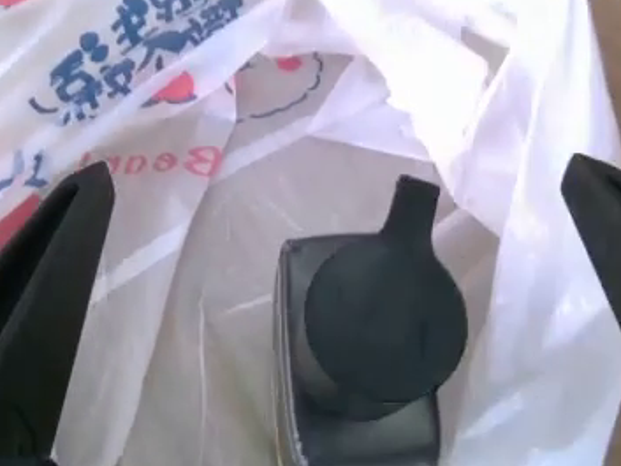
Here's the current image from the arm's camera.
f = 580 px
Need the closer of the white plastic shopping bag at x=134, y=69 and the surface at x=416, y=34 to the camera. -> The surface at x=416, y=34
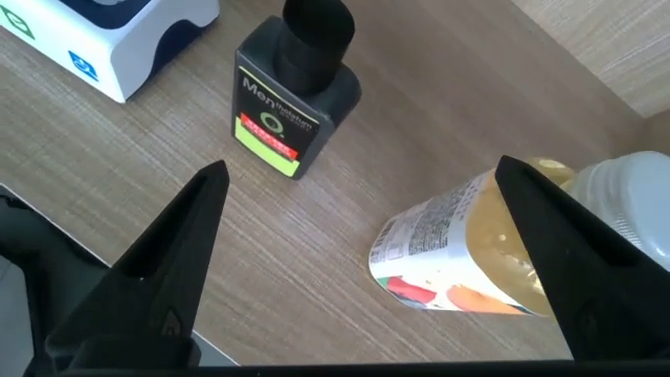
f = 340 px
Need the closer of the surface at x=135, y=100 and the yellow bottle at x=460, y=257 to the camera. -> The yellow bottle at x=460, y=257
